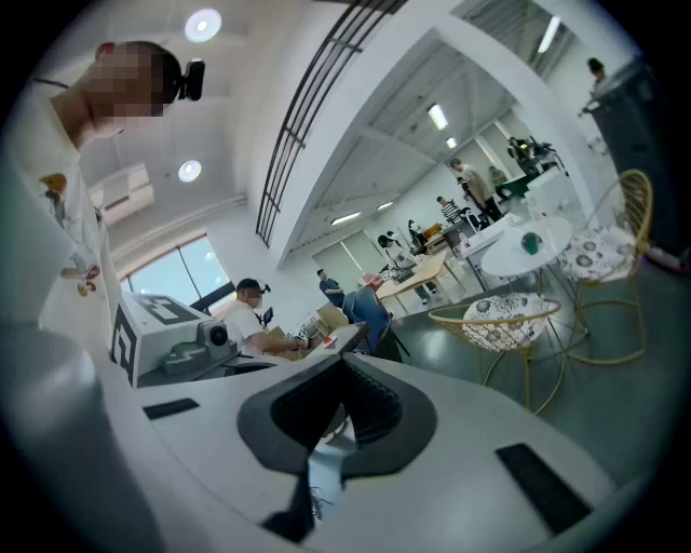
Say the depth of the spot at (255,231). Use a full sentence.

The spot at (255,231) is at a depth of 4.3 m.

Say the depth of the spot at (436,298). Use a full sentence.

The spot at (436,298) is at a depth of 2.7 m.

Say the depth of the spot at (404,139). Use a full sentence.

The spot at (404,139) is at a depth of 2.7 m.

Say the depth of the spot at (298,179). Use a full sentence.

The spot at (298,179) is at a depth of 2.4 m.

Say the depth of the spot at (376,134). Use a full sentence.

The spot at (376,134) is at a depth of 2.0 m.

